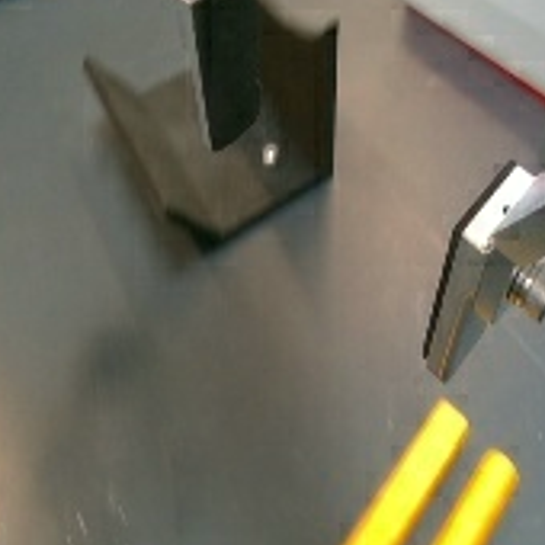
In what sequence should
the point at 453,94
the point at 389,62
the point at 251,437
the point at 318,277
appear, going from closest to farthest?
the point at 251,437, the point at 318,277, the point at 453,94, the point at 389,62

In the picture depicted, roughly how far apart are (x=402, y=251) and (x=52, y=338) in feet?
0.618

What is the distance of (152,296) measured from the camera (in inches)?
10.69

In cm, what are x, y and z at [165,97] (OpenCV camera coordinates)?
(-7.1, -8.7, 34.5)

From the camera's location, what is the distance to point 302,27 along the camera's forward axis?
27.4 centimetres

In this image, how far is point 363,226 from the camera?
0.286m

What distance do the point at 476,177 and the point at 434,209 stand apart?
0.035 m

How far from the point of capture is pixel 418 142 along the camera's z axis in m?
0.319

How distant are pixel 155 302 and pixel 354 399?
0.112 meters

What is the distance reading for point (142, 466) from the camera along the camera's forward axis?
0.224m

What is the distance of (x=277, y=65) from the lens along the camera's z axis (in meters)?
0.311

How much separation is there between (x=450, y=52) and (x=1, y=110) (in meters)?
0.319

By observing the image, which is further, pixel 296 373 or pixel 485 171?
pixel 485 171

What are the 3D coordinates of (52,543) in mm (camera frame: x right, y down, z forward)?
(-92, 86, 210)

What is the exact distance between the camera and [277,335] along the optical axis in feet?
0.833

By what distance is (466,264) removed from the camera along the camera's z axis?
11.2 cm

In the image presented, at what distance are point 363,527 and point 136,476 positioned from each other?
102 millimetres

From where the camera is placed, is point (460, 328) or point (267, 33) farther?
point (267, 33)

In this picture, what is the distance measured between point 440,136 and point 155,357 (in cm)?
20.5

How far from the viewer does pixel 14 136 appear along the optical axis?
0.346m

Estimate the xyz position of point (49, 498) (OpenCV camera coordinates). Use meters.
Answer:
(-0.097, 0.074, 0.220)

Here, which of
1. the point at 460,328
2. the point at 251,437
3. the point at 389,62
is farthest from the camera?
the point at 389,62

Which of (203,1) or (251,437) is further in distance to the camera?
(251,437)
